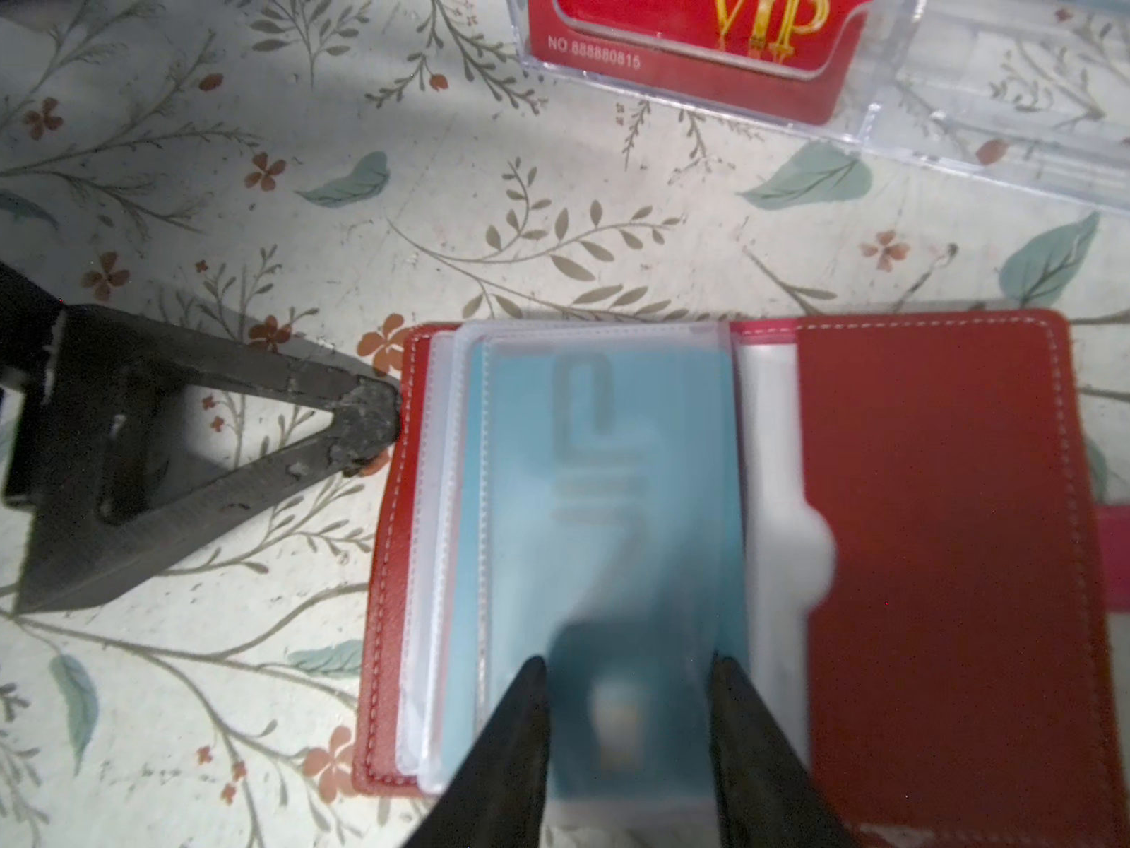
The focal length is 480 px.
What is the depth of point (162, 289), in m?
0.139
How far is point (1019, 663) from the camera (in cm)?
9.4
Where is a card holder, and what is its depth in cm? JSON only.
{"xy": [934, 550], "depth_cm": 9.8}
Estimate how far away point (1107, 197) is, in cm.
11.9
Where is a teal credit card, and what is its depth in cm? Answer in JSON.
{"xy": [610, 478], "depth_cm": 9.6}
